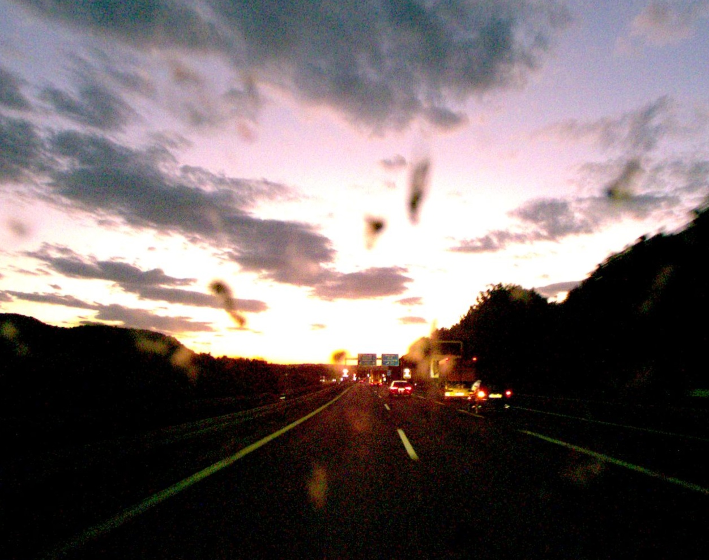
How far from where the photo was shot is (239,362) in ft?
67.2

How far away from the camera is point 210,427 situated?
12.1 metres

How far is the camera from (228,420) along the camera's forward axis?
1394cm

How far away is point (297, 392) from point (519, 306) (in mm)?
48945

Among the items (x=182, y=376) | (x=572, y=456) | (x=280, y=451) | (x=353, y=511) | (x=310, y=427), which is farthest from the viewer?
(x=310, y=427)

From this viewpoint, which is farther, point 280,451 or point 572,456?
point 280,451

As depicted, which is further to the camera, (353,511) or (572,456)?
(572,456)

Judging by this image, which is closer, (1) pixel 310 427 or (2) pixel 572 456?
(2) pixel 572 456

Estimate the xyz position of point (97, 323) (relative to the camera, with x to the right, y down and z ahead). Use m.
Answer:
(-5.08, 0.86, 10.96)

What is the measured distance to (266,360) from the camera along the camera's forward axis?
2200 centimetres

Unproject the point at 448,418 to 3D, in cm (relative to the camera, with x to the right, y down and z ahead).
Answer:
(375, 543, 2135)

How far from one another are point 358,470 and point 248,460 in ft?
8.81

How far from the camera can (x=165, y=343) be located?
12.0m

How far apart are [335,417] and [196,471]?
1385cm

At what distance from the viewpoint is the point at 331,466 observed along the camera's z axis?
9591 millimetres

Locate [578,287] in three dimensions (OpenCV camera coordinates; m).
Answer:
(22.55, 0.76, 55.60)

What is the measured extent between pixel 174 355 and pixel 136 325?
38.3 inches

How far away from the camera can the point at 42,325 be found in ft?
32.0

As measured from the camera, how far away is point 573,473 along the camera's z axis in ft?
27.6

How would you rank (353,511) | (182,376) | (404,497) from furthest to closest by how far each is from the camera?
(182,376) → (404,497) → (353,511)

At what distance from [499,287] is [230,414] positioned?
67426 millimetres

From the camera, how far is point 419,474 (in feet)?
28.0

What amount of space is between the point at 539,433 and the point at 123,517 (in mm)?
11857
